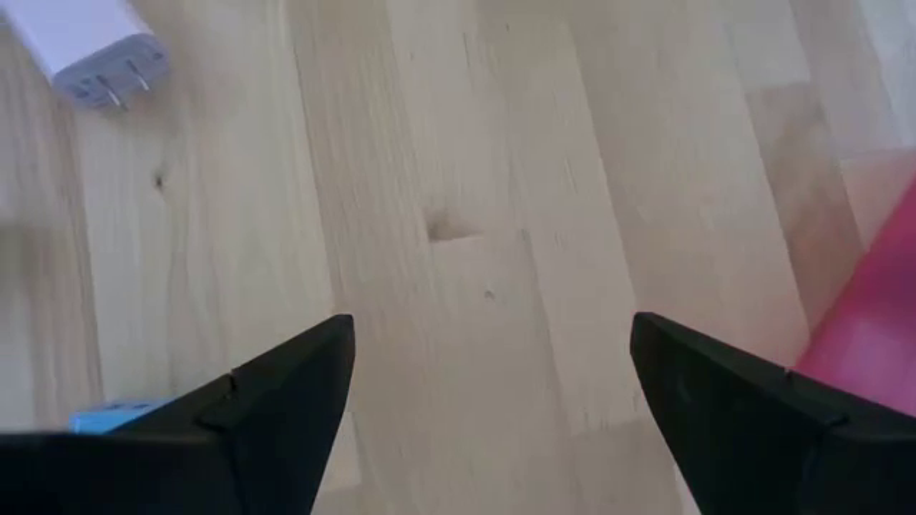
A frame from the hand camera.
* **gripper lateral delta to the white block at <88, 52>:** Left by 15.1cm.
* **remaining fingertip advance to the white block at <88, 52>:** 9.6cm.
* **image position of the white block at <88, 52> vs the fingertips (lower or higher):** Higher.
